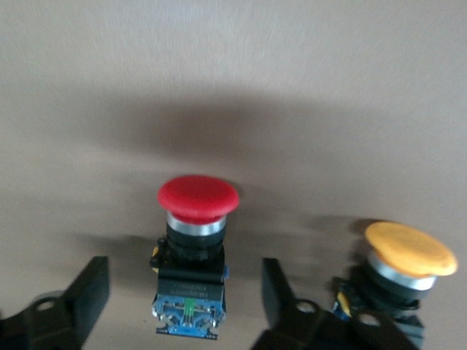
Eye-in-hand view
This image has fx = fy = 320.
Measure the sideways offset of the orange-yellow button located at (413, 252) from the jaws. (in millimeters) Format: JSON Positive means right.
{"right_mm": 107}
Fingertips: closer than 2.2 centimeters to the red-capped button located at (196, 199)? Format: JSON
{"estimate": false}
